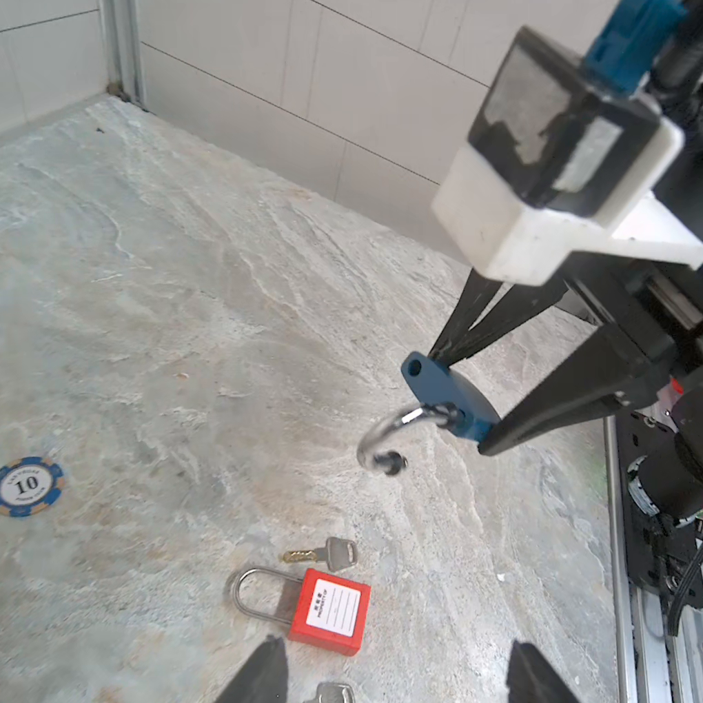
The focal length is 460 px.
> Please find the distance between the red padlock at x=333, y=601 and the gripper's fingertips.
The gap is 22.2cm.
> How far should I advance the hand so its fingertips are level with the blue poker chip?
Approximately 18.7cm.
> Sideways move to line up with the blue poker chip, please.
About 23.7cm to the left, I think.
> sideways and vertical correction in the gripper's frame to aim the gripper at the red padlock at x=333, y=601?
You'd move 3.8cm to the left and 15.7cm down.
